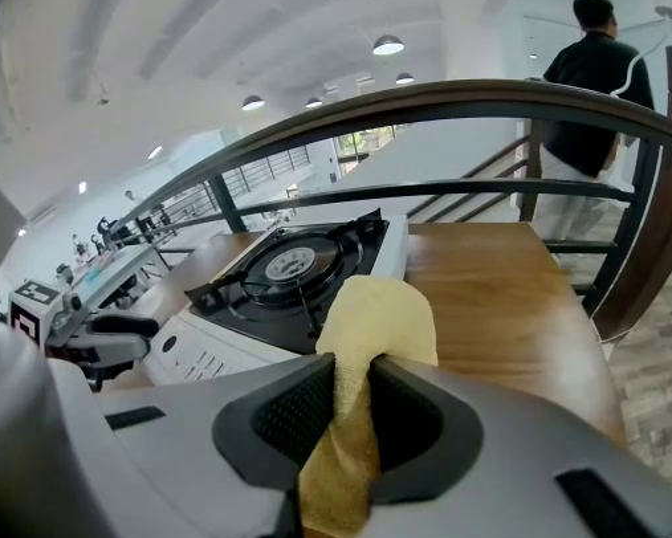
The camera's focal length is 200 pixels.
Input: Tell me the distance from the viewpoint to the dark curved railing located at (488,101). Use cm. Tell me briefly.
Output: Roughly 24.9 cm.
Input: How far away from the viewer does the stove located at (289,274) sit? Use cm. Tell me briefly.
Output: 24.3 cm, roughly.
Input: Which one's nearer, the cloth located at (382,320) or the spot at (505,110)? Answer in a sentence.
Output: The cloth located at (382,320) is closer to the camera.
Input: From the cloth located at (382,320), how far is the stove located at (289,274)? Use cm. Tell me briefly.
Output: 16.1 cm or so.
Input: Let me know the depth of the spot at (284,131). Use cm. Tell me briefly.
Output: 44.6 cm from the camera.
